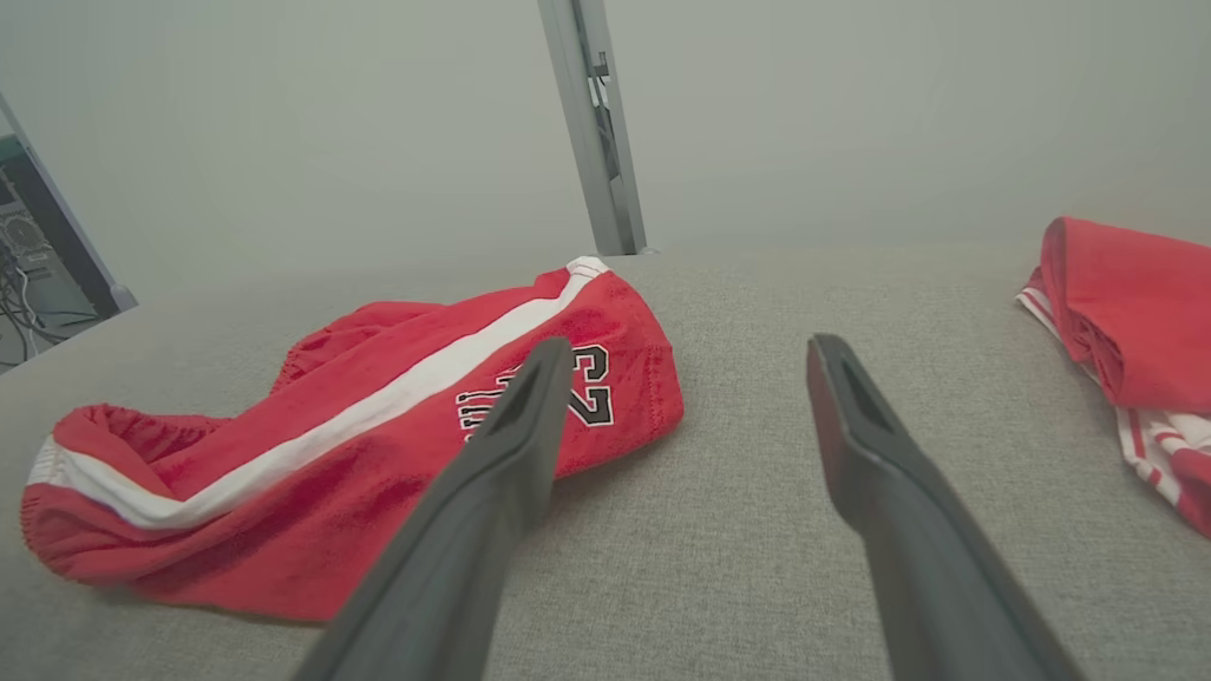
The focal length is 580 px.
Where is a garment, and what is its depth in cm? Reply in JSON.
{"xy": [315, 470], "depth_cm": 21.6}
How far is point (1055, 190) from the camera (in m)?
0.67
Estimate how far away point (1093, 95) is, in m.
0.61
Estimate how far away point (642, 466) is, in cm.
25.8
